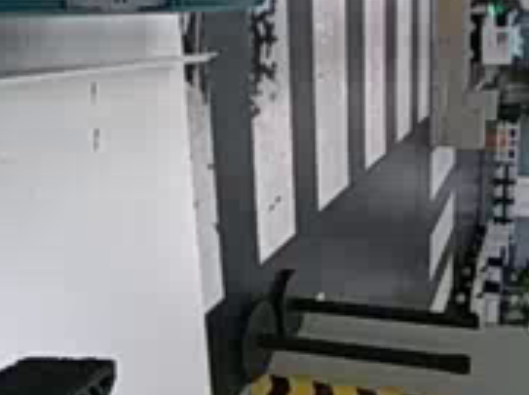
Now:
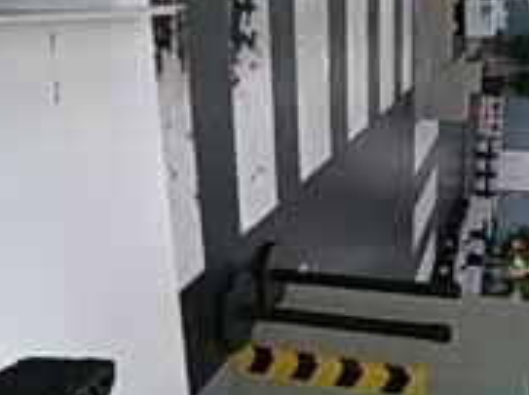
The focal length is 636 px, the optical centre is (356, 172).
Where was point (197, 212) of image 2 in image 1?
[216, 241]
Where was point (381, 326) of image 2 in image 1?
[399, 356]
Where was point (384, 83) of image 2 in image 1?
[401, 111]
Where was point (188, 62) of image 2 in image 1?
[209, 95]
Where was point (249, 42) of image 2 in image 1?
[270, 73]
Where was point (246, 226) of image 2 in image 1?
[265, 255]
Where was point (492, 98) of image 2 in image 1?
[509, 124]
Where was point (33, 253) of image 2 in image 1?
[71, 294]
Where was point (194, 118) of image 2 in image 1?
[214, 148]
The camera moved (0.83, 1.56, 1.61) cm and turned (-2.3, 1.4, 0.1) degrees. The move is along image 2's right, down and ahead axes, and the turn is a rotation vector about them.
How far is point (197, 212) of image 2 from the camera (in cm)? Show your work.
In image 1: (216, 241)
Lens distortion: small
Without the rotation = (216, 241) rotated by (2.3, -1.4, -0.1) degrees = (200, 216)
Parallax in y = 216 - 212 = 4 px, too small to triangulate
Depth by eye ≈ 226.7 cm
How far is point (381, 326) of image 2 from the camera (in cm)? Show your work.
In image 1: (399, 356)
Lens distortion: small
Without the rotation = (399, 356) rotated by (2.3, -1.4, -0.1) degrees = (383, 328)
Parallax in x = 383 - 381 = 2 px, too small to triangulate
Depth by eye ≈ 242.4 cm
